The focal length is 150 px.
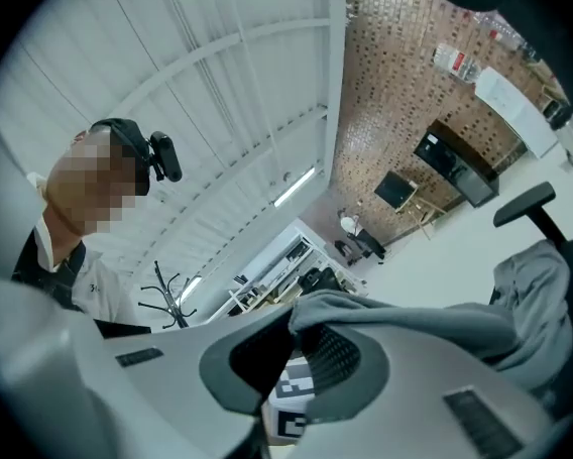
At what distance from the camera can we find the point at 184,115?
1180mm

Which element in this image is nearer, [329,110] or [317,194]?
[329,110]

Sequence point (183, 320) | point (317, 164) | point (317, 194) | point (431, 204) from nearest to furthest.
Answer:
1. point (183, 320)
2. point (431, 204)
3. point (317, 164)
4. point (317, 194)

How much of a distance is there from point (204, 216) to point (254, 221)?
131.4cm

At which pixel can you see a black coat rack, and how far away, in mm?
(165,292), 783 mm

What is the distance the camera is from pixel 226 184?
204.5 centimetres

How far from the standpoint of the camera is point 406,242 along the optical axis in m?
2.680

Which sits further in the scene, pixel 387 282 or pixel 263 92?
pixel 387 282

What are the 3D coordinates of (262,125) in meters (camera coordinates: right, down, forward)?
(-0.357, -1.503, 1.941)

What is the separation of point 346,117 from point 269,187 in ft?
6.432

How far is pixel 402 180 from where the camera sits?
1813mm

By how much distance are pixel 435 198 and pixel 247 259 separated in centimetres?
421.0

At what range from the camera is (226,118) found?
5.010 feet

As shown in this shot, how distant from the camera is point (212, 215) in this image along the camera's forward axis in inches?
98.59

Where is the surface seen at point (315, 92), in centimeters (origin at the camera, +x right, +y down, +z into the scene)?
(45.2, -230.9, 200.2)

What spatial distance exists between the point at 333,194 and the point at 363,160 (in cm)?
185.0

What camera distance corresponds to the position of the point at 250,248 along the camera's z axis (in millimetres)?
3846

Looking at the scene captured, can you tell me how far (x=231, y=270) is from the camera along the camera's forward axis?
3.803m
